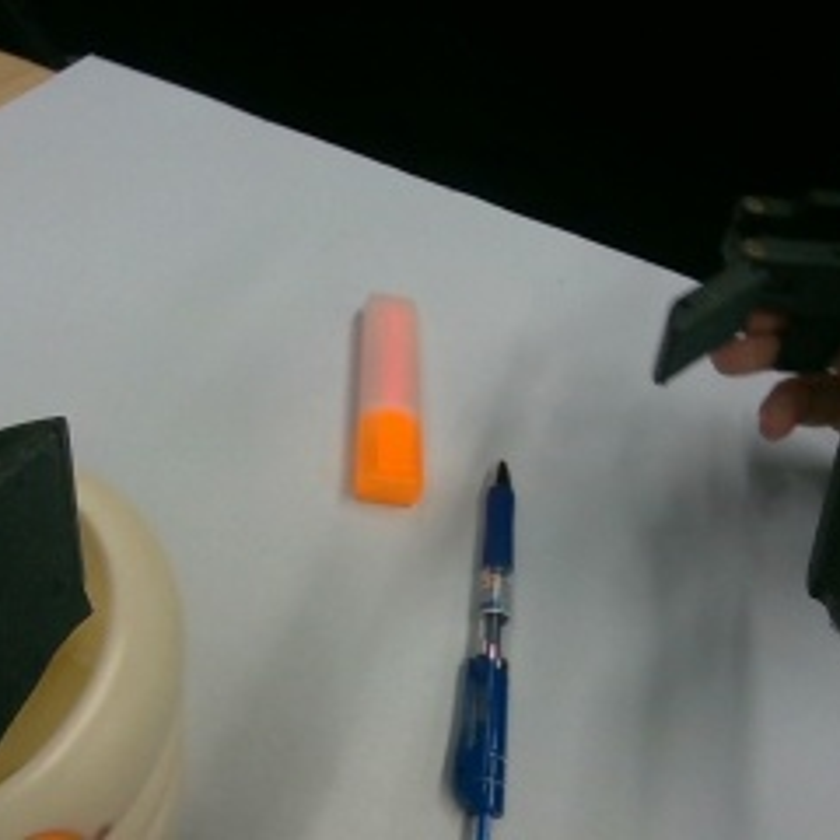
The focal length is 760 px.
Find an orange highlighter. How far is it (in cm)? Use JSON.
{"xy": [386, 432], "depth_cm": 30.3}
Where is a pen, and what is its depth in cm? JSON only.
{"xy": [481, 761], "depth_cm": 23.0}
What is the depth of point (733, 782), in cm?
25.3
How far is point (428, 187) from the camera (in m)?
0.46
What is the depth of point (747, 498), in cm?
34.3
